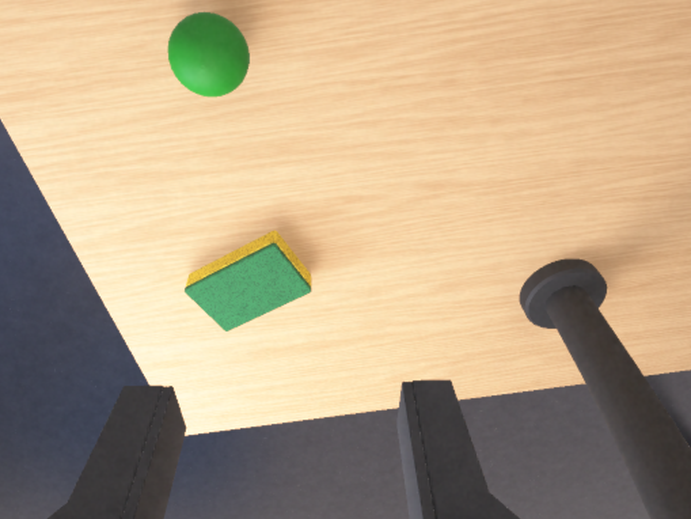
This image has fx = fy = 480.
From the camera's viewpoint, the closer of the ball near <208, 55> and the surface at <458, 284> is the ball near <208, 55>.
The sponge near <249, 281> lies at roughly 475 millimetres from the camera.
Between the ball near <208, 55> and the sponge near <249, 281>, the distance is 224 millimetres.
